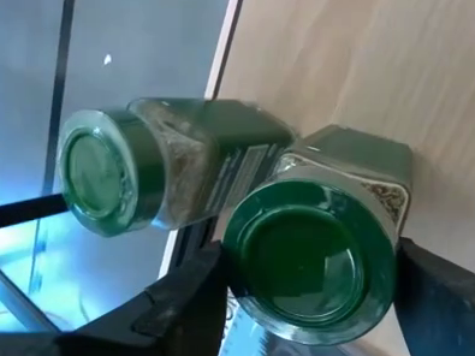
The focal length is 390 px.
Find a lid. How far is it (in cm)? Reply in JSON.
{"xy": [110, 158], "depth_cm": 11.9}
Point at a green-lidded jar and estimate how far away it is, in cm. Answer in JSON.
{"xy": [166, 158], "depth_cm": 12.9}
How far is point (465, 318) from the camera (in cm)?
6.7
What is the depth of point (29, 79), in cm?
175.9
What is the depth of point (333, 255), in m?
0.089
